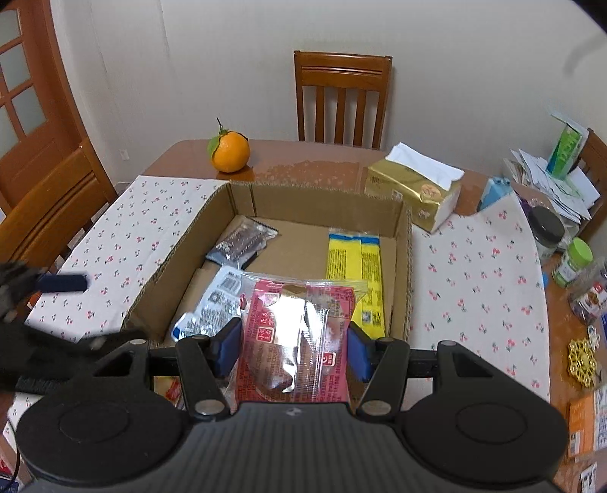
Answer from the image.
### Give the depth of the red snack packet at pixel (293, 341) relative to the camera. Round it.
roughly 13 centimeters

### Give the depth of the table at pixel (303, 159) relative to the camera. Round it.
roughly 55 centimeters

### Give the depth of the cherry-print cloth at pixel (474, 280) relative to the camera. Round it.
roughly 33 centimeters

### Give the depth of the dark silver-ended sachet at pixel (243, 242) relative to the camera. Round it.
roughly 36 centimeters

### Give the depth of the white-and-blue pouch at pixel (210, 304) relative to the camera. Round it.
roughly 30 centimeters

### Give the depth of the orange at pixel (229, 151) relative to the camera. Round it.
roughly 49 centimeters

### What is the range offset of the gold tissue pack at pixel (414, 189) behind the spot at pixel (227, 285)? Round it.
roughly 5 centimeters

